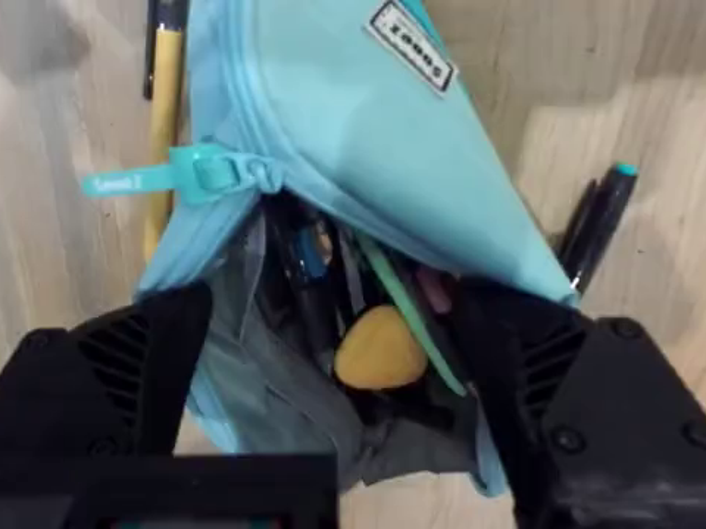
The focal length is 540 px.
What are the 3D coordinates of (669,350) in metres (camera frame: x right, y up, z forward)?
(0.145, -0.039, 0.254)

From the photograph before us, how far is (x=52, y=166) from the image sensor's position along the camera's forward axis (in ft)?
0.825

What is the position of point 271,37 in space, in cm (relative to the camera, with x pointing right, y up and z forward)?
(-2.6, 7.3, 17.1)

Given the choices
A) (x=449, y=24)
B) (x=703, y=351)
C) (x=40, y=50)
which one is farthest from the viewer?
(x=703, y=351)

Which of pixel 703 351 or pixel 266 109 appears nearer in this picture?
pixel 266 109

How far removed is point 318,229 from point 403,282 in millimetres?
42

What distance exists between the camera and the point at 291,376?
234 mm

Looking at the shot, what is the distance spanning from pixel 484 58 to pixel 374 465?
182 millimetres

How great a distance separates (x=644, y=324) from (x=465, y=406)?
89mm

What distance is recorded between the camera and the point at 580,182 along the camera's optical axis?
0.226m

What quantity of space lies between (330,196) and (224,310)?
0.070 metres

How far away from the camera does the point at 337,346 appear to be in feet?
0.790

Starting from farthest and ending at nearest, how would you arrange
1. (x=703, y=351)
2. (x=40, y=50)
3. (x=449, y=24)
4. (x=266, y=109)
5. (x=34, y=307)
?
(x=34, y=307), (x=703, y=351), (x=40, y=50), (x=449, y=24), (x=266, y=109)

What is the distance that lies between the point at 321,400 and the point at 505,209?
0.117 m

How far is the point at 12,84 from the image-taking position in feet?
0.774

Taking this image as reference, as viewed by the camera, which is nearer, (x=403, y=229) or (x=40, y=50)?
(x=403, y=229)

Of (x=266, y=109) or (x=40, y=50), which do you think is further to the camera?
(x=40, y=50)

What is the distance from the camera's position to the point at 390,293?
22.6cm

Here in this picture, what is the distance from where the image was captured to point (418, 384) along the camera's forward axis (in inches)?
10.06

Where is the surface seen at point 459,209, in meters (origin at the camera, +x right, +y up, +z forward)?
(0.035, 0.019, 0.182)

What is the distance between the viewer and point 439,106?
0.617 feet

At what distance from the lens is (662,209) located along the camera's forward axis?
0.227 m

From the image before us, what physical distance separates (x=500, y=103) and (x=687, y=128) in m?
0.071
